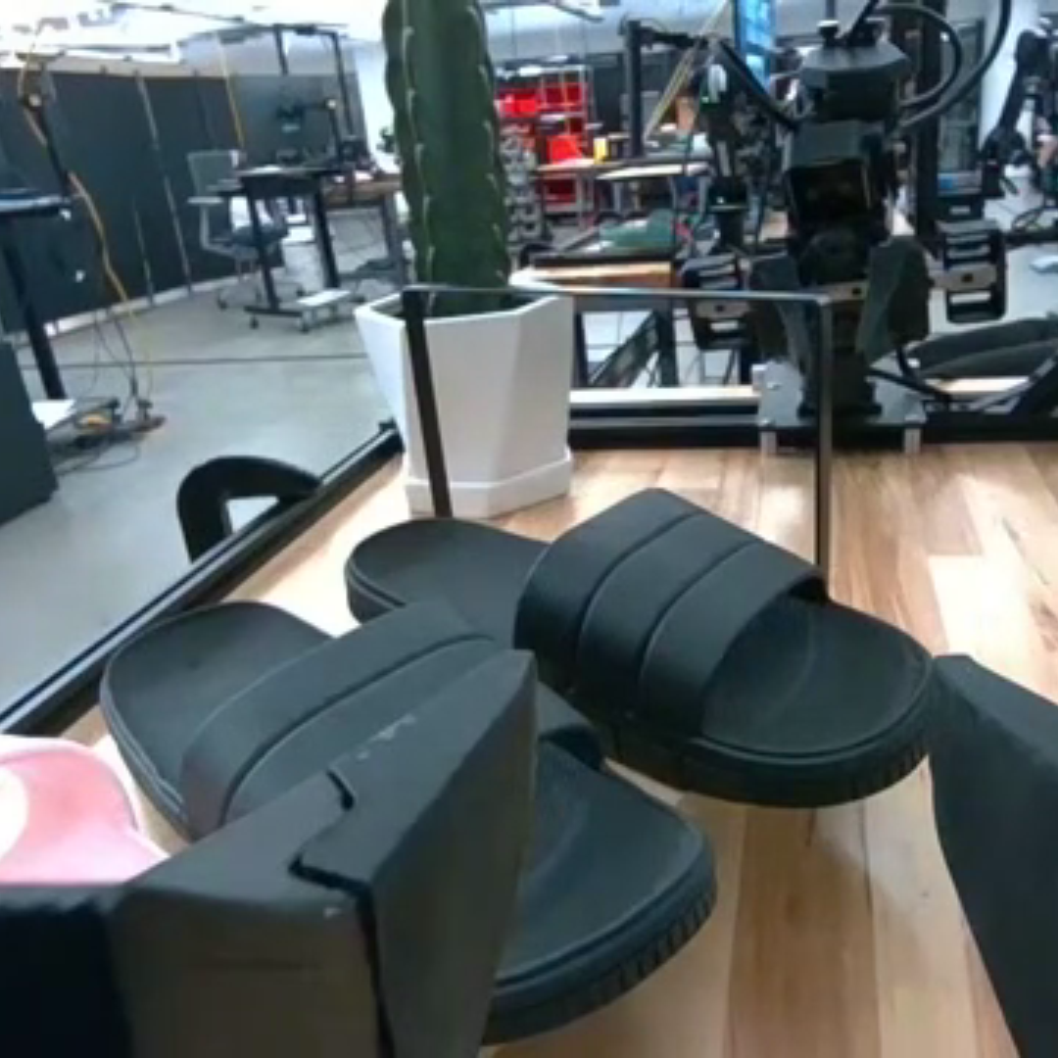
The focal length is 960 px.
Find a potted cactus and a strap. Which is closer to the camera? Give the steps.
Potted cactus: pixel (498, 342), depth ≈ 60.8 cm
Strap: pixel (336, 695), depth ≈ 25.6 cm
Comparison: 25.6 < 60.8
Closer to the camera: strap
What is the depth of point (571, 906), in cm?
21.4
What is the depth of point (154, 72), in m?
5.024
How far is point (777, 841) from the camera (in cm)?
35.2
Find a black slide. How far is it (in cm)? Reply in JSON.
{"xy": [753, 692], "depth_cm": 30.6}
